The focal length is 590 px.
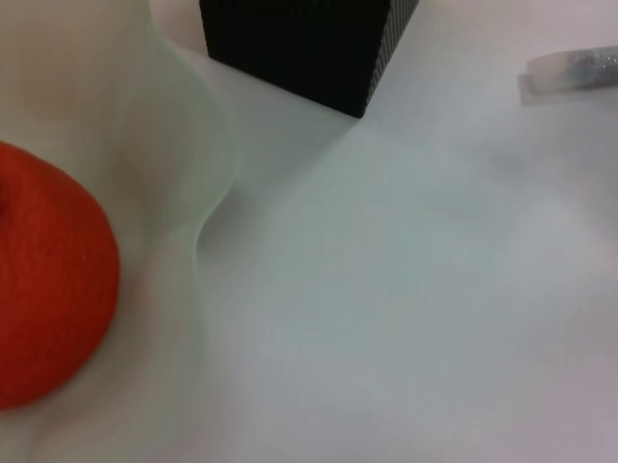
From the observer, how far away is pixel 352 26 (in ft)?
0.645

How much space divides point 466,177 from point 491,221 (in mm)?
20

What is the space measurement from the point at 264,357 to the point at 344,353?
0.028m

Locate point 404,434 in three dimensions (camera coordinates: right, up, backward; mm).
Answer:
(33, -66, -194)

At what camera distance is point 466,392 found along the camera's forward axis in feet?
0.655

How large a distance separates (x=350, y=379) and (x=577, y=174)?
12.2cm

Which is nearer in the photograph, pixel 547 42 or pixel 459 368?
pixel 459 368

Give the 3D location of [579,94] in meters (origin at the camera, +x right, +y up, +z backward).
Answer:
(0.115, 0.059, -0.247)

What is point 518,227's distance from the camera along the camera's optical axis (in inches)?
8.80

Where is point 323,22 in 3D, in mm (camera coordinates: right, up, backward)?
(7, 72, -201)

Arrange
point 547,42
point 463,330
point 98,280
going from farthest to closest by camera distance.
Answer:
1. point 547,42
2. point 463,330
3. point 98,280

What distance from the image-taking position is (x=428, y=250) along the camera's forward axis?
21.9cm

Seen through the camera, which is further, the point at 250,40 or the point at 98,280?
the point at 250,40

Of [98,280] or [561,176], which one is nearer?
[98,280]

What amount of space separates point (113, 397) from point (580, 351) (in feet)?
0.516

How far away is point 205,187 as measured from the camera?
0.188m

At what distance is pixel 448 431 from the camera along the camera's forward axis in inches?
7.67

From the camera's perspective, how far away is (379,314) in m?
0.209

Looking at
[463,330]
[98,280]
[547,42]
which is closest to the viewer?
[98,280]

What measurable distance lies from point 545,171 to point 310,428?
0.134 meters

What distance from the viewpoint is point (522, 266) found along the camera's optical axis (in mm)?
217

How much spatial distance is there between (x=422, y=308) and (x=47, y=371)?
0.123 metres

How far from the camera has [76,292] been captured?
17.2cm
